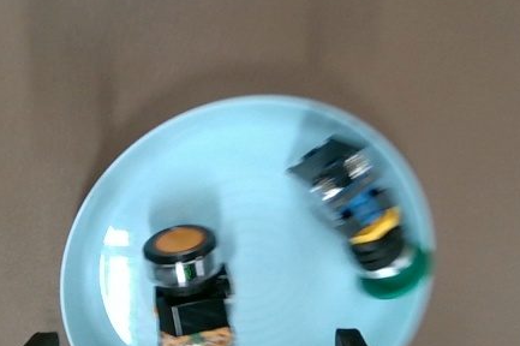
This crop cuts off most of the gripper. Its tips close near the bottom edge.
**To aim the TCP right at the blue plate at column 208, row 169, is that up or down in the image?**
Up

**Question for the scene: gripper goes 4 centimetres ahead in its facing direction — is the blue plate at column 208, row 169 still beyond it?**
Yes

